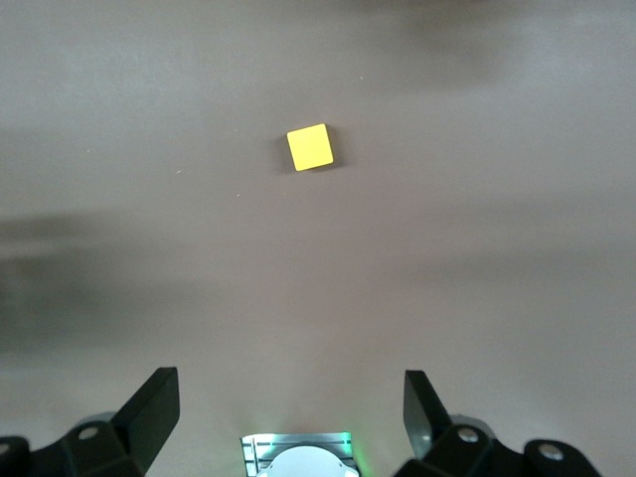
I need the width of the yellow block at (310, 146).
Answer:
4.9 cm.
